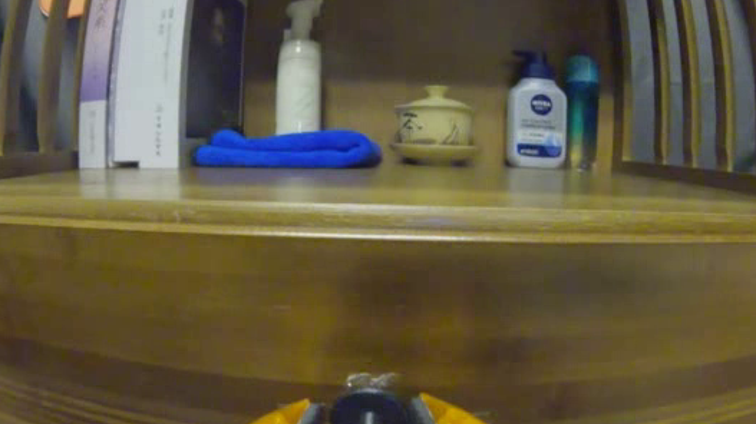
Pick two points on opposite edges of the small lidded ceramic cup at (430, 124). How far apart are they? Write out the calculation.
Physical size ≈ 6.9 cm
Opposite edges: (396, 124), (472, 124)
Apparent size = 472 − 396 = 76 px
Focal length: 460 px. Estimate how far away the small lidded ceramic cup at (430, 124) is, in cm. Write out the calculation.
Distance = focal length × physical size / apparent size = 460 × 6.9 / 76 = 41.8 cm
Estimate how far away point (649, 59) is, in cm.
37.9
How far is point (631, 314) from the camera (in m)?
0.135
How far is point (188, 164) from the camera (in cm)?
34.1
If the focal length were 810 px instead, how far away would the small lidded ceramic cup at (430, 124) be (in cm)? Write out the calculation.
Distance = focal length × physical size / apparent size = 810 × 6.9 / 76 = 73.5 cm
